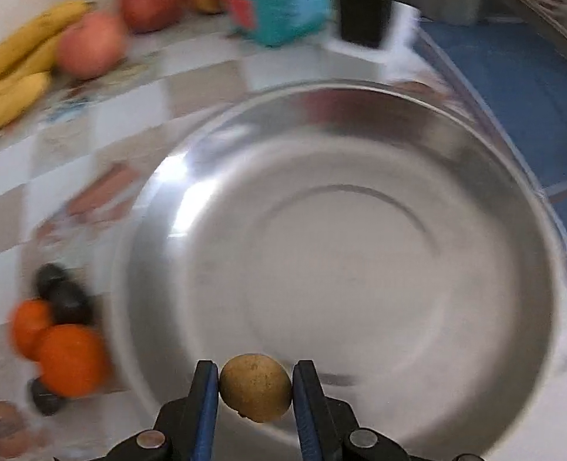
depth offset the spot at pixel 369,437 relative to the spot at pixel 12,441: -3.1 inches
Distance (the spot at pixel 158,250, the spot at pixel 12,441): 6.5 inches
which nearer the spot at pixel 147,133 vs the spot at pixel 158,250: the spot at pixel 158,250
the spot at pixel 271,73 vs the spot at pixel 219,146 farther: the spot at pixel 271,73
